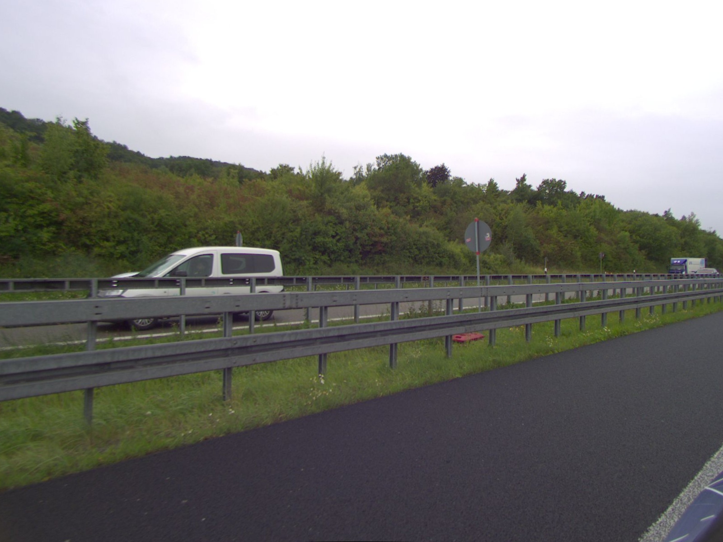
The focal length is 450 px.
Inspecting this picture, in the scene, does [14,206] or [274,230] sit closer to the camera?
[14,206]

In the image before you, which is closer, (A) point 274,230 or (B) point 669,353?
(B) point 669,353

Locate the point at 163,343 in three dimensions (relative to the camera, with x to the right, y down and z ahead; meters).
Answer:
(-3.32, 1.16, 7.51)

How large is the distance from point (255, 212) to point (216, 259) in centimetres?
1253

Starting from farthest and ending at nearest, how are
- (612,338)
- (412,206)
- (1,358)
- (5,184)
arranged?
(412,206), (5,184), (612,338), (1,358)

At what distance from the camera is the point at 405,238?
3105cm

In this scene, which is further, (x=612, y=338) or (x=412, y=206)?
(x=412, y=206)

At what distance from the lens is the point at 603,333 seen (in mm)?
10013

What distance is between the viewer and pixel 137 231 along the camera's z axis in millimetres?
19900

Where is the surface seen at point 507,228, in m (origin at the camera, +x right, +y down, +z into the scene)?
(22.51, -6.31, 69.32)

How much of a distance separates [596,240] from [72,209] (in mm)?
78639

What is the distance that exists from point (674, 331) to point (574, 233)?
7132 centimetres

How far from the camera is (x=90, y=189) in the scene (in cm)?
1969

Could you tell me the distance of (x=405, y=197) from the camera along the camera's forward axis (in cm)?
6843

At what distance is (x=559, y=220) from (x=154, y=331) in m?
79.1

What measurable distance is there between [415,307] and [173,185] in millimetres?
18773

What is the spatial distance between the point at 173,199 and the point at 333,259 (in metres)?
9.56

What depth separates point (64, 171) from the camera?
70.6ft

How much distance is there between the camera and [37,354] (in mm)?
6199

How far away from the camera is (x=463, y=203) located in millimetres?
73474

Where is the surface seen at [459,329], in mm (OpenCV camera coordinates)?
(1538, 880, 7078)

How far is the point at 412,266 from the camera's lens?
31524 mm

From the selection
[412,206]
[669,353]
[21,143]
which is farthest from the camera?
[412,206]
